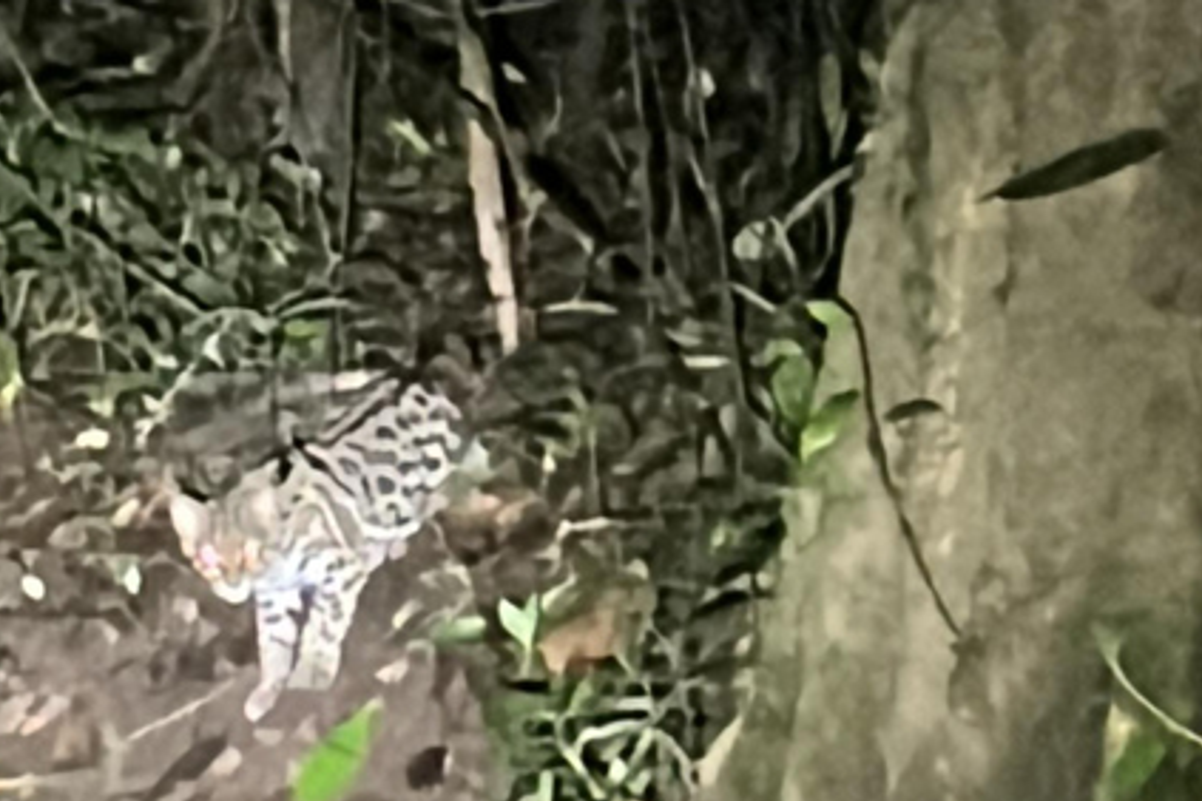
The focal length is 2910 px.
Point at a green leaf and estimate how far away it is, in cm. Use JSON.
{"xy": [1084, 166], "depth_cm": 241.9}
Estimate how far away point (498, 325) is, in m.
2.44
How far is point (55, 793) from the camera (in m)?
2.48
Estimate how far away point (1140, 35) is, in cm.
240.5
